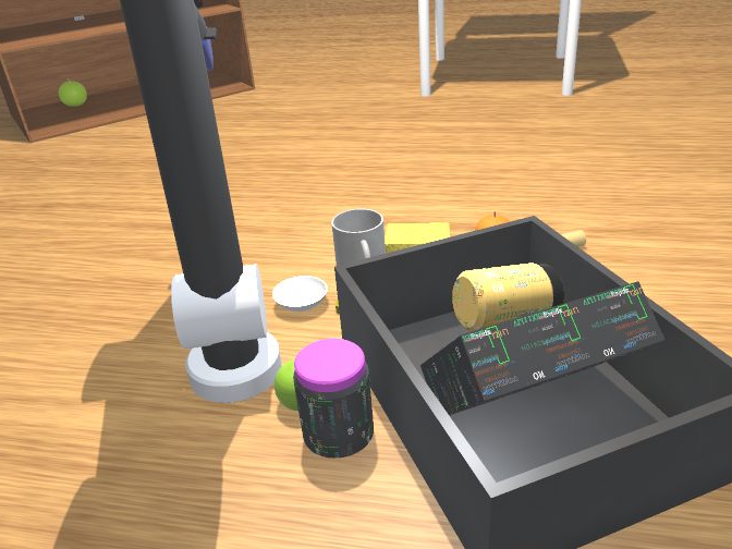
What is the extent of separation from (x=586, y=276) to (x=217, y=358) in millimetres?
473

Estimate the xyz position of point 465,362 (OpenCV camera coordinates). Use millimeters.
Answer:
(98, 86, 645)

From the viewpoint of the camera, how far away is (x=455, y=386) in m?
0.69

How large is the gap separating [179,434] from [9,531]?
19.3 cm

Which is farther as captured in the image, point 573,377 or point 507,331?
point 573,377

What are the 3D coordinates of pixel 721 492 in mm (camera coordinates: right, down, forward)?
(357, 219, 656)

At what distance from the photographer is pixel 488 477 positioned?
544 millimetres

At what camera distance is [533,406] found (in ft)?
2.53

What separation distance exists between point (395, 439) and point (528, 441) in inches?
5.83

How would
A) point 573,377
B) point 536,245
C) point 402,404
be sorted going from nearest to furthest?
point 402,404 < point 573,377 < point 536,245

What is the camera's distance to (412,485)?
2.270ft

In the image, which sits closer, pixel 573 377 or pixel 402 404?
pixel 402 404

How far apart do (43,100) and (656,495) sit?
1.98m

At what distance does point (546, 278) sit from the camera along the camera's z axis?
742mm

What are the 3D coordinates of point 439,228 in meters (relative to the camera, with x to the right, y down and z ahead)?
(0.123, -0.077, 1.097)

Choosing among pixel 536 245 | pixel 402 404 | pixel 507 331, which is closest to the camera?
pixel 507 331

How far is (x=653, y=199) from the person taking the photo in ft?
3.94

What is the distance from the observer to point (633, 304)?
0.69 m

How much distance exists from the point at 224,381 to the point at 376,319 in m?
0.21

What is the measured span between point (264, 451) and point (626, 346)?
411 millimetres

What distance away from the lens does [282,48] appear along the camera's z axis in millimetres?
2428

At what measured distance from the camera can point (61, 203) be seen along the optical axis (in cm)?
137.6
